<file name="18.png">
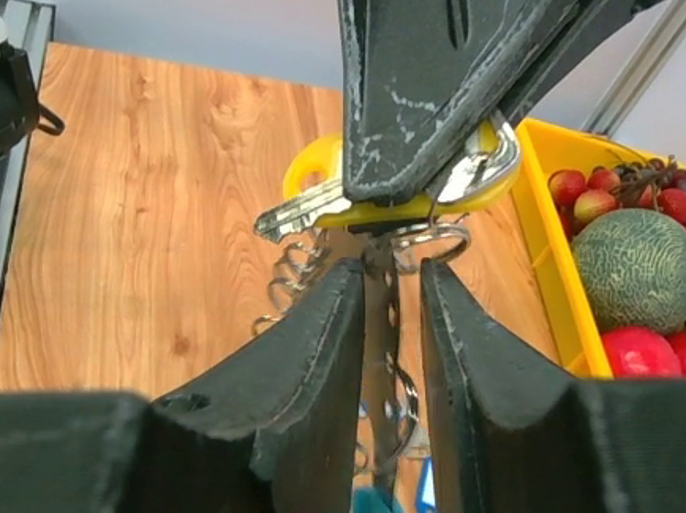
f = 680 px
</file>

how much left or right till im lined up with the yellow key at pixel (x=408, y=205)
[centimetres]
right 0.8 centimeters
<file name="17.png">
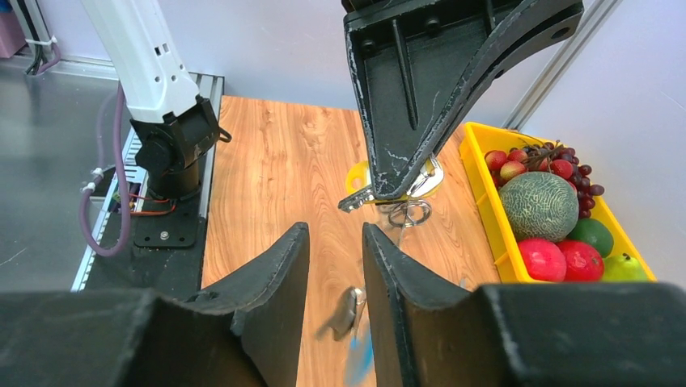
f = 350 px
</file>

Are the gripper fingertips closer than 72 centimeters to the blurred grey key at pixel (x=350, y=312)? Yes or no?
yes
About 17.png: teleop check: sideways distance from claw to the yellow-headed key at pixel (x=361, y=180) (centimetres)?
right 1.7 centimeters
